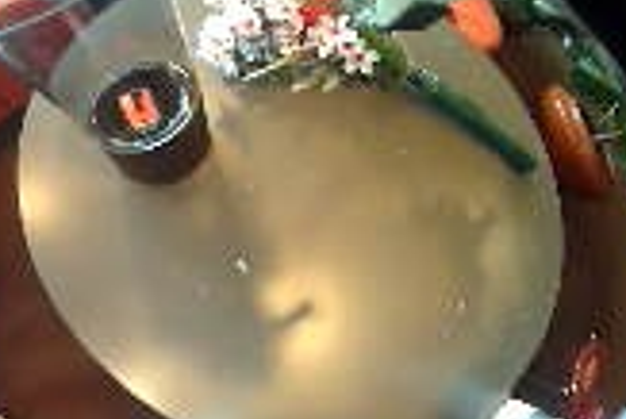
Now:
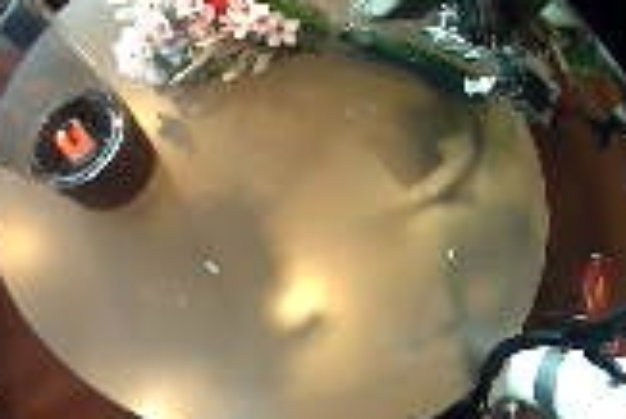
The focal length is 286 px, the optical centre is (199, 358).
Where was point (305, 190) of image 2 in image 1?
[343, 213]
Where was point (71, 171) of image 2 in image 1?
[126, 136]
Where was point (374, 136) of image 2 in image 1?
[417, 178]
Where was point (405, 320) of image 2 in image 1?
[407, 356]
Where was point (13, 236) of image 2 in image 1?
[43, 188]
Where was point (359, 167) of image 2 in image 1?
[397, 204]
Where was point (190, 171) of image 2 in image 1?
[238, 168]
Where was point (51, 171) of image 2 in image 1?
[106, 131]
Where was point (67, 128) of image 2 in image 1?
[135, 94]
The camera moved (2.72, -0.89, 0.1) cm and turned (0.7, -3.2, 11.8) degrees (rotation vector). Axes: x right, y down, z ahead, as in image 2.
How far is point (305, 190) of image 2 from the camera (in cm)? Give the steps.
Same point in image 1: (343, 213)
Lens distortion: too large to triangulate
Estimated depth ≈ 28.4 cm
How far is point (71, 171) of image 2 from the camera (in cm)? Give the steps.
Same point in image 1: (126, 136)
Lens distortion: too large to triangulate
Estimated depth ≈ 21.6 cm
